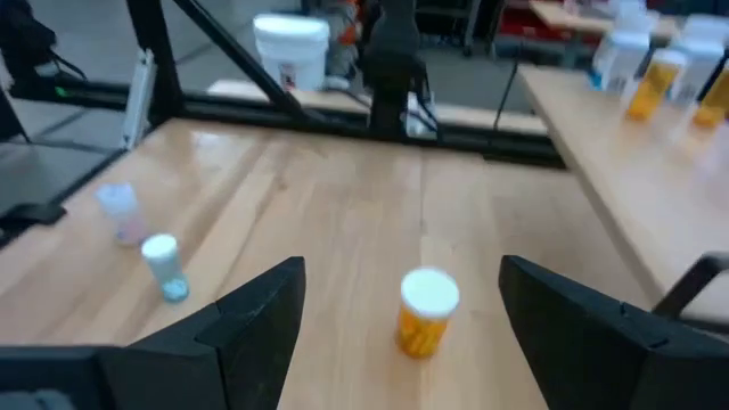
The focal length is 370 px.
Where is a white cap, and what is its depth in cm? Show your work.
Position in the image: (428, 288)
Endpoints: (401, 293), (458, 293)
Apparent size = 458 − 401 = 57 px
Physical size ≈ 4.3 cm
Depth = focal length × physical size ÷ apparent size = 370 × 4.3 ÷ 57 = 27.9 cm
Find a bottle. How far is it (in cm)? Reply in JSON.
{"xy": [669, 60], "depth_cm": 33.6}
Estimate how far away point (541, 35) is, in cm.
355.5
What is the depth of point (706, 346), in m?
0.056
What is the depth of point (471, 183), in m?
0.522
